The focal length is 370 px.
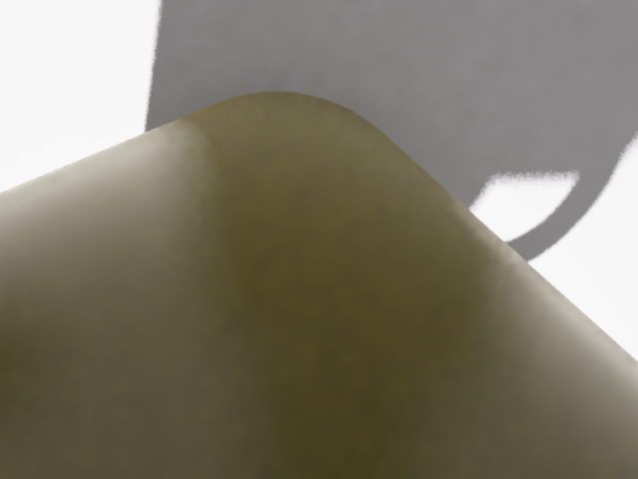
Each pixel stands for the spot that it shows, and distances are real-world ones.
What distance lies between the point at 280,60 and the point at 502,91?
0.060 metres

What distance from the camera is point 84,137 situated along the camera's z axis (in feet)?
0.333

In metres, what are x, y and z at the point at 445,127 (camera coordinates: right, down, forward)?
(0.035, -0.031, 0.103)

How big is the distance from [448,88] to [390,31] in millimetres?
21

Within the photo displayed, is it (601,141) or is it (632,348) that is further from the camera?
(632,348)

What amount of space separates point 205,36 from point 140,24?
16 mm

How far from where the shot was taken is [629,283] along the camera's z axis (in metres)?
0.128

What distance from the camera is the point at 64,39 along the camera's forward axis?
9.1 cm

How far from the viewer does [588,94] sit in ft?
0.330

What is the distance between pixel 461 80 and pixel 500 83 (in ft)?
0.036

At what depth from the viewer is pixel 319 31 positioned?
9.2cm

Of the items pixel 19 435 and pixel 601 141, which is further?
pixel 601 141

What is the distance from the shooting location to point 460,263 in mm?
20

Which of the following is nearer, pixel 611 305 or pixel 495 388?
pixel 495 388

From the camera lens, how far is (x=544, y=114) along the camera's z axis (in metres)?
0.102

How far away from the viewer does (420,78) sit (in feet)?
0.320

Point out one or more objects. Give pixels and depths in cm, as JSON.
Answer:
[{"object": "mug", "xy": [288, 317], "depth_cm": 1.1}]

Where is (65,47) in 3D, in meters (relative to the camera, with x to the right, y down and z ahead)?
(-0.064, -0.048, 0.092)
